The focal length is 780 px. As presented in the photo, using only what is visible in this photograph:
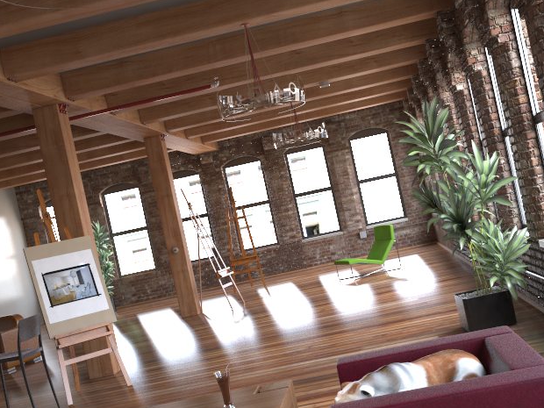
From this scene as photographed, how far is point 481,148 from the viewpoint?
9.49 m

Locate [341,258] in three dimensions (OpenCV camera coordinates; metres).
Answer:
(1.58, 1.23, 17.57)

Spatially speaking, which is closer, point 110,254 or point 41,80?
point 41,80

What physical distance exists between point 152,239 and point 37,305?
122 inches

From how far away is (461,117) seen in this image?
9.67m

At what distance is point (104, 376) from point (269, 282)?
308 inches

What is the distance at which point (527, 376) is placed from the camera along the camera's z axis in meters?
2.80

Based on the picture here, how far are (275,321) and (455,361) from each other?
689cm

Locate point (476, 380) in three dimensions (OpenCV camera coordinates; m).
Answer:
(0.77, 0.66, 2.90)

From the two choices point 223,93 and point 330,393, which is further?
point 223,93

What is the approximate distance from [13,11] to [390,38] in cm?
528

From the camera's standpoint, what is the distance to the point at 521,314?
7.06 metres

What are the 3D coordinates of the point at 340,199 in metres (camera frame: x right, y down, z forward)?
(1.54, -0.10, 17.59)

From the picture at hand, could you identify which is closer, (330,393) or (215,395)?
(215,395)

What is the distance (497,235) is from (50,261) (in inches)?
173

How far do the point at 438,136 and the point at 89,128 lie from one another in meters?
5.90

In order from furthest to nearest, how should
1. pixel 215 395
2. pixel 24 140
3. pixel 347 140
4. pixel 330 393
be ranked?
1. pixel 347 140
2. pixel 24 140
3. pixel 330 393
4. pixel 215 395

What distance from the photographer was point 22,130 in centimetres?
961

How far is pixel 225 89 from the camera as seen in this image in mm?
6845

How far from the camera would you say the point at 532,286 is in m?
7.36

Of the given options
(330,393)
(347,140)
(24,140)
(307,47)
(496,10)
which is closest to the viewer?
(330,393)

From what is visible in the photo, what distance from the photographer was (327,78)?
444 inches

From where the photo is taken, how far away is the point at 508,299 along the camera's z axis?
6.67 metres
